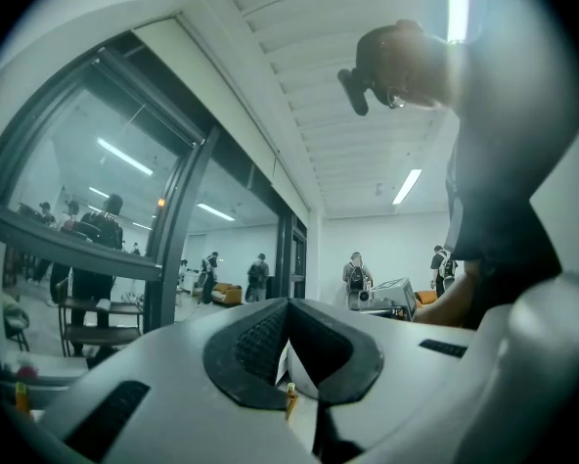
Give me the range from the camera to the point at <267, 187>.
171cm.
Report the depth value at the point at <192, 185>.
71cm.
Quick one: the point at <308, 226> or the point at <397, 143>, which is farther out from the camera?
The point at <308, 226>.
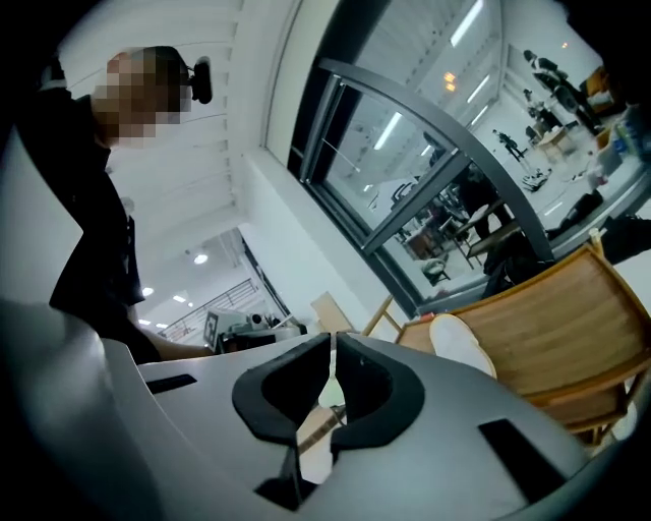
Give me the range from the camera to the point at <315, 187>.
123cm.
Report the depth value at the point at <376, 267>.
114cm.
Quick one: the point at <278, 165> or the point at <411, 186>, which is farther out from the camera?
The point at <278, 165>.
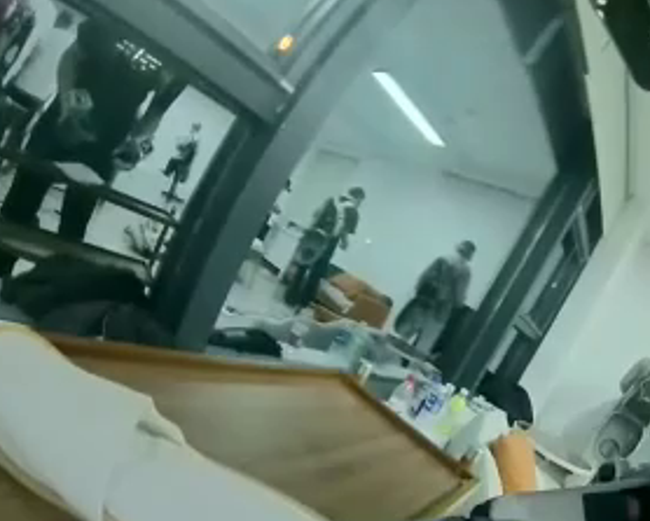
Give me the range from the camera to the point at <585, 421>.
250cm.
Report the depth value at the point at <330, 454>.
34cm.
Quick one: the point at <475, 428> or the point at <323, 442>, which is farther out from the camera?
The point at <475, 428>.
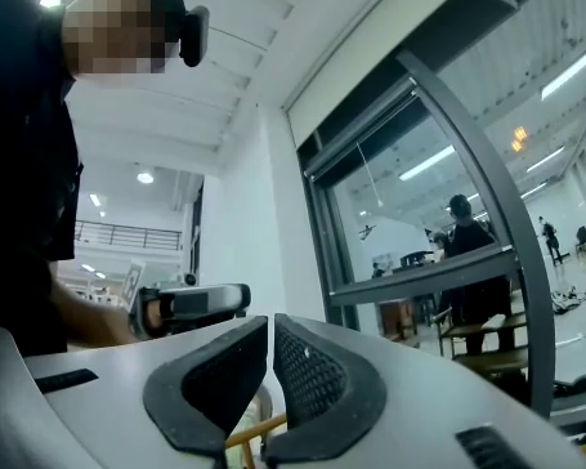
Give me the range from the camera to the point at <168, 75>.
121cm.
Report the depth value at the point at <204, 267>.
253cm.
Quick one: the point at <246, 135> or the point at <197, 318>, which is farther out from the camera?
The point at <246, 135>.
